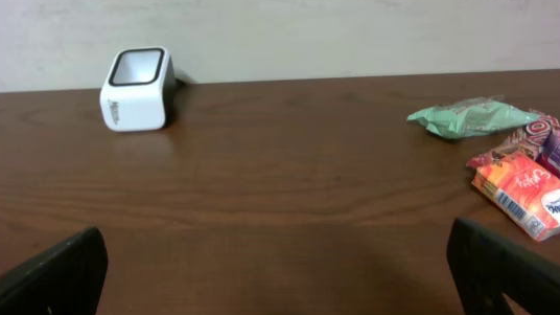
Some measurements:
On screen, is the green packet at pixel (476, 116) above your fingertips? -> Yes.
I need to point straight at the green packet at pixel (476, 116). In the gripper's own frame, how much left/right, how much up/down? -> It's 24.4 centimeters right and 8.1 centimeters down in the gripper's frame.
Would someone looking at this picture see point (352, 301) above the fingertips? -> No.
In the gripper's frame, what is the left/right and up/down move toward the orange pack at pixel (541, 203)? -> In gripper coordinates, pointing the fingers straight at the orange pack at pixel (541, 203) calls for a shift of 23.3 centimeters right and 10.6 centimeters down.
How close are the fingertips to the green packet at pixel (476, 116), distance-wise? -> It's 39.7 centimeters.
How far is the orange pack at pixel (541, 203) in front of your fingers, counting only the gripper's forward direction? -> 16.7 centimeters or so.
